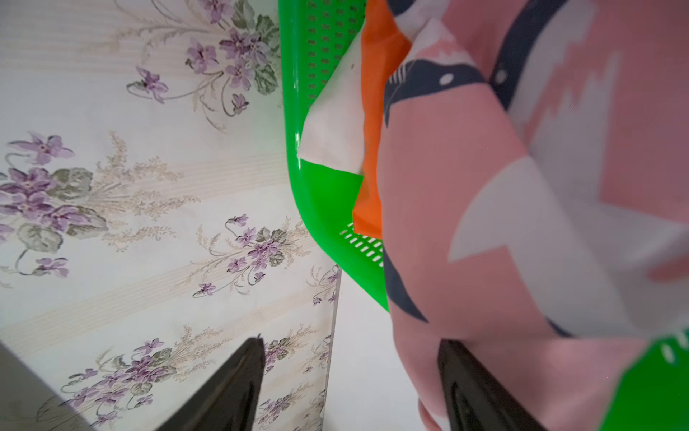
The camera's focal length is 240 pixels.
To be in line with the green basket at (319, 24), the fingertips should slide 2 centimetres to the left.
In the wrist camera frame, the gripper points at the green basket at (319, 24) by going up.
The forward offset of the green basket at (319, 24) from the gripper's fingertips along the tool axis is 16 centimetres.
